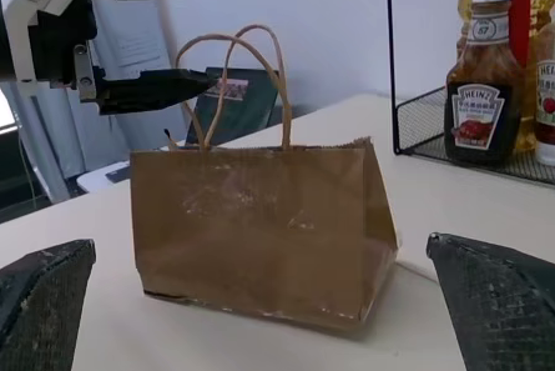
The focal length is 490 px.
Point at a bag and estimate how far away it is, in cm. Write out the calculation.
Location: (253, 226)
Edge pixels: (155, 151), (385, 196)
Span in the image = sqrt((385 - 155)^2 + (196 - 151)^2) = 234 px
Physical span ≈ 17.5 cm
Distance from the camera = focal length * physical span / span in the image = 490 * 17.5 / 234 = 36.6 cm
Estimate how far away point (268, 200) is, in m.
0.352
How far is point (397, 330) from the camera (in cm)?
34.6
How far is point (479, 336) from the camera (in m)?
0.083
